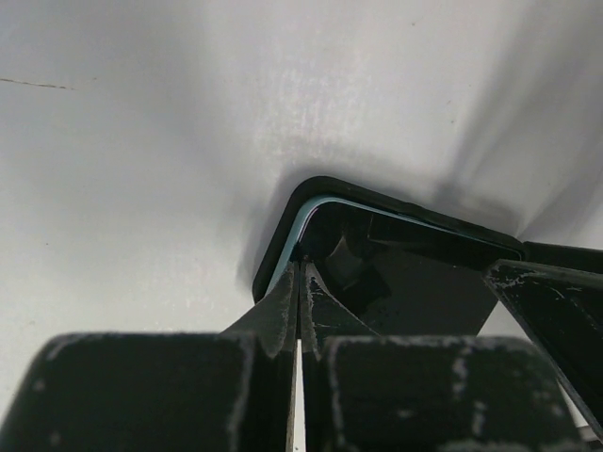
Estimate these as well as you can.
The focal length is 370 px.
lens-to-spot at pixel 43,61 distance - 4.5 in
d_depth(the spot at pixel 449,59, the spot at pixel 333,321) - 2.4 in
measured depth of the spot at pixel 577,113 - 7.1 in
real distance the spot at pixel 577,113 to the spot at pixel 449,59 - 3.3 in
est. distance the spot at pixel 43,61 to the spot at pixel 486,317 - 9.8 in
3D distance between the spot at pixel 480,145 and the spot at pixel 333,321 - 5.2 in
